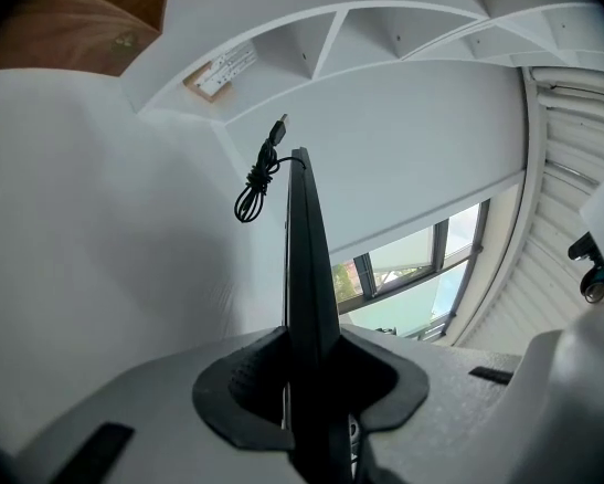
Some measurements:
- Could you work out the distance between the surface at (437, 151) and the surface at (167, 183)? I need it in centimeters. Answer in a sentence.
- A string stretched from the surface at (437, 151) to the surface at (167, 183) would measure 115.5 centimeters.
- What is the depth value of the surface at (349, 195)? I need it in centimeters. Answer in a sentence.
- The estimated depth of the surface at (349, 195) from the camera is 82.6 centimeters.
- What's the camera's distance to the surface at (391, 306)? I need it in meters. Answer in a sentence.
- From the viewpoint of this photo, the surface at (391, 306) is 1.978 meters away.
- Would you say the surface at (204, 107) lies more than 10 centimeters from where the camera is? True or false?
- true
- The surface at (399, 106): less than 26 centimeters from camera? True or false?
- false
